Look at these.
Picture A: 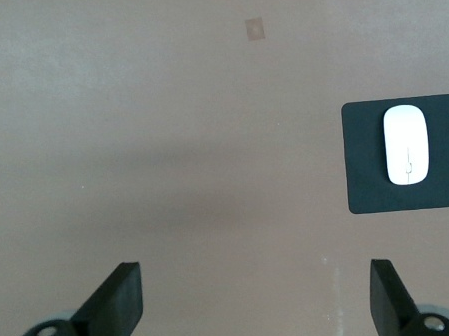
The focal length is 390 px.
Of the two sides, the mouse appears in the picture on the right.
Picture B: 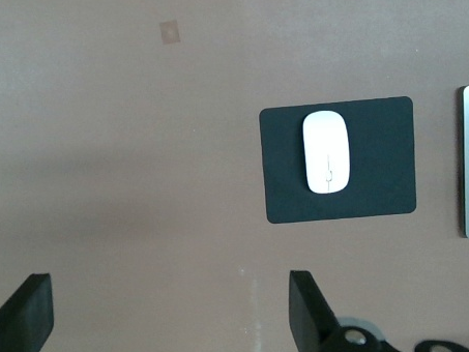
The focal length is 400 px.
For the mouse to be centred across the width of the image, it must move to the left.
